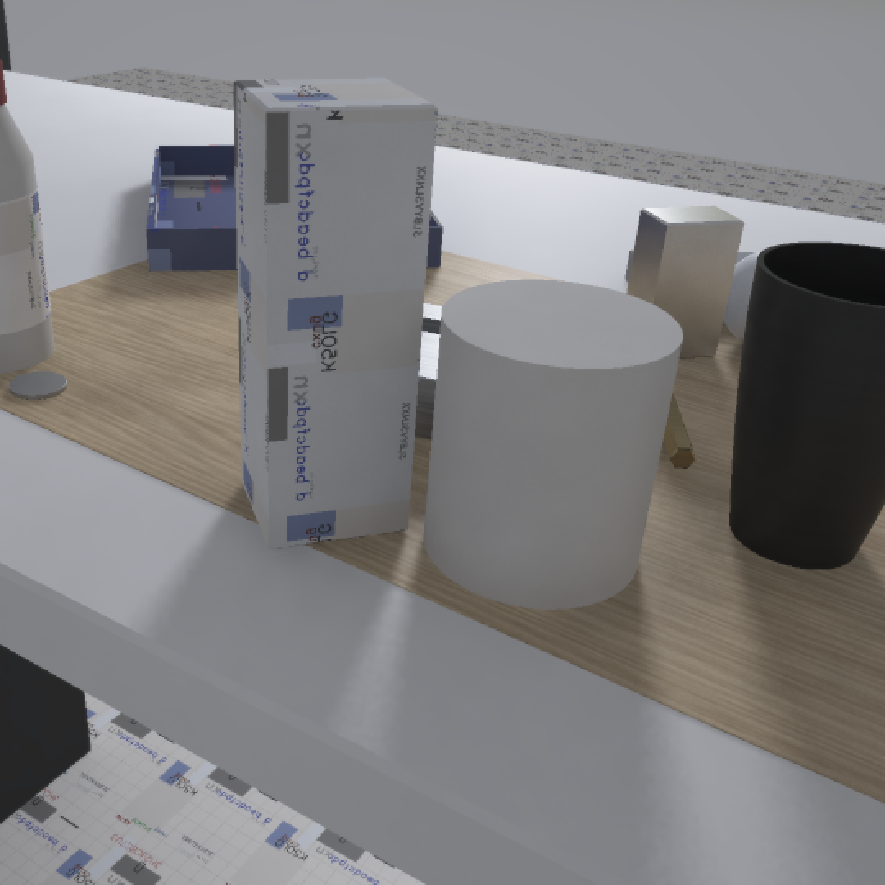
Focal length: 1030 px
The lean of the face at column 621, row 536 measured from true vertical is 0 deg.
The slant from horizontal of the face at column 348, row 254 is 90 deg.
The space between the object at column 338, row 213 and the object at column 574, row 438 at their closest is 0.2 inches.
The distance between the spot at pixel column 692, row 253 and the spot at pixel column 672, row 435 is 3.5 inches.
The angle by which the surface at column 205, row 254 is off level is 90 deg.
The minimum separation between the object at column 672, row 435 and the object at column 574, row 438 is 1.6 inches.
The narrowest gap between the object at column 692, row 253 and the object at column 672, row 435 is 1.7 inches.
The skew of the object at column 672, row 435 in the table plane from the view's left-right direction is 87 deg.
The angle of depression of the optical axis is 28 deg.
